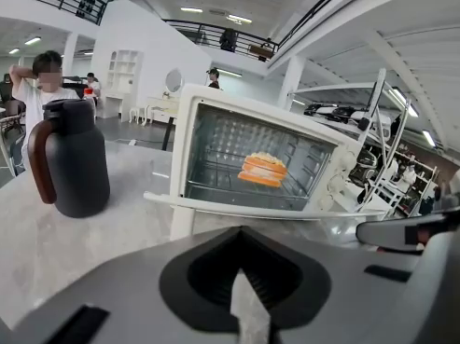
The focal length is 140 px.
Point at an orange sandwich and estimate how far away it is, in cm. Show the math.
Position in the image: (262, 169)
Edge pixels: (242, 163), (285, 174)
Size in the image = √((285 − 242)² + (174 − 163)²) = 44 px
Real size ≈ 11.1 cm
Depth = focal length × real size ÷ size in the image = 140 × 11.1 ÷ 44 = 35.3 cm
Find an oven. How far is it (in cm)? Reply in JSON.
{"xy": [339, 172], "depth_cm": 30.0}
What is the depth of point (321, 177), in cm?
31.4
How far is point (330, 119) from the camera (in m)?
1.342
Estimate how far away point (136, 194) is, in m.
0.299
